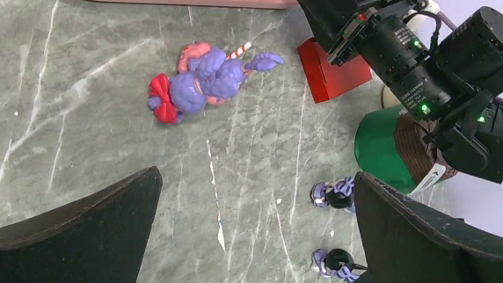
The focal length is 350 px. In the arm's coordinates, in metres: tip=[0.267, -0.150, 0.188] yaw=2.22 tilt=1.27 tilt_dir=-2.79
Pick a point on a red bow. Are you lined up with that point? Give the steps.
Red bow: at (159, 87)
Where the gripper would land if lowered straight down: (109, 199)
Gap right in the image ≈ 0.021 m
Gap up in the image ≈ 0.095 m
Image right, in the arm's axes = (cos(yaw), sin(yaw)) = (cos(2.22), sin(2.22)) = (-0.605, 0.797)
Image up, in the arm's axes = (-sin(yaw), cos(yaw)) = (-0.797, -0.605)
Move = gap right × image right + gap up × image up = 0.021 × (-0.605, 0.797) + 0.095 × (-0.797, -0.605) = (-0.088, -0.041) m
New position = tip + move = (0.267, -0.150) + (-0.088, -0.041) = (0.179, -0.191) m
Distance to move = √((-0.088)² + (-0.041)²) = 0.097 m
Lined up (within 0.02 m)? 0.097 ≥ 0.02, so no
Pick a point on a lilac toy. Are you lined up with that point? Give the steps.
Lilac toy: at (215, 76)
Where the gripper would land if lowered straight down: (109, 199)
Gap right in the image ≈ 0.044 m
Gap up in the image ≈ 0.096 m
Image right, in the arm's axes = (cos(yaw), sin(yaw)) = (cos(2.22), sin(2.22)) = (-0.605, 0.797)
Image up, in the arm's axes = (-sin(yaw), cos(yaw)) = (-0.797, -0.605)
Move = gap right × image right + gap up × image up = 0.044 × (-0.605, 0.797) + 0.096 × (-0.797, -0.605) = (-0.103, -0.023) m
New position = tip + move = (0.267, -0.150) + (-0.103, -0.023) = (0.164, -0.173) m
Distance to move = √((-0.103)² + (-0.023)²) = 0.106 m
Lined up (within 0.02 m)? 0.106 ≥ 0.02, so no
